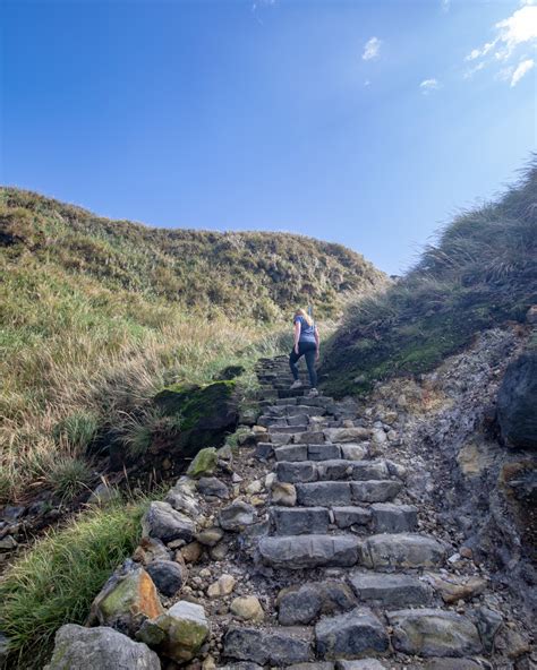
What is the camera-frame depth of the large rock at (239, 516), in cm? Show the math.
Opposite edges: (217, 516), (257, 516)
True span across the line of sight ≈ 34.6 cm
Span in the image = 257 - 217 = 40 px
Focal length ≈ 390 px
Distance from the camera = focal length × true span / span in the image = 390 × 34.6 / 40 = 337.4 cm
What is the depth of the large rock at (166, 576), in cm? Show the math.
Opposite edges: (146, 570), (183, 571)
True span across the line of sight ≈ 26.3 cm
Span in the image = √((183 - 146)² + (571 - 570)²) = 37 px
Distance from the camera = focal length × true span / span in the image = 390 × 26.3 / 37 = 277.2 cm
